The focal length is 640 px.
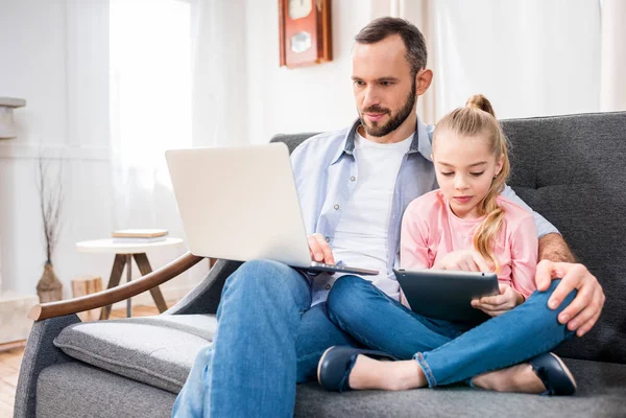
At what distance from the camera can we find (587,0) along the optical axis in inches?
100

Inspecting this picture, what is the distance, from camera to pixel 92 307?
61.9 inches

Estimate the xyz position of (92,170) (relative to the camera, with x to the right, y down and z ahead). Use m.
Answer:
(-1.19, -0.20, 3.47)

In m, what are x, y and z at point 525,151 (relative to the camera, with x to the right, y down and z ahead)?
(0.50, -0.14, 1.51)

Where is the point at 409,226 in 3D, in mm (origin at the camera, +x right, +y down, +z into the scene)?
(209, 37, 1396)

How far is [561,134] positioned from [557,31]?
1.40 meters

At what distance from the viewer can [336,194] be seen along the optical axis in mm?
1585

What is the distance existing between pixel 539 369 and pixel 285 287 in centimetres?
45

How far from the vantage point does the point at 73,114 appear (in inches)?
134

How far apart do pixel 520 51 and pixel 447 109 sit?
0.42 meters

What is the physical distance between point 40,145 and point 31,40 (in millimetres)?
530

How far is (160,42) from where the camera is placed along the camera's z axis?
3.76 metres

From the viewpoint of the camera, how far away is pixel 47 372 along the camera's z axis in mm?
1562

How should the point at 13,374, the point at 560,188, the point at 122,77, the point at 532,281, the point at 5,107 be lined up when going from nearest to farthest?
the point at 532,281, the point at 560,188, the point at 13,374, the point at 5,107, the point at 122,77

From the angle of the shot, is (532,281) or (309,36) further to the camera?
(309,36)

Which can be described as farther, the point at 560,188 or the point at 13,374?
the point at 13,374

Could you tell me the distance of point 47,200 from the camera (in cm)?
329

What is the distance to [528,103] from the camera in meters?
2.78

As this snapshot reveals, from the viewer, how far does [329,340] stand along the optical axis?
1246mm

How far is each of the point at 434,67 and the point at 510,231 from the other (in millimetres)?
1936

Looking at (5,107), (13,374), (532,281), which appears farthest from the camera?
(5,107)

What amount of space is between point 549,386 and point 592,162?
0.60 meters
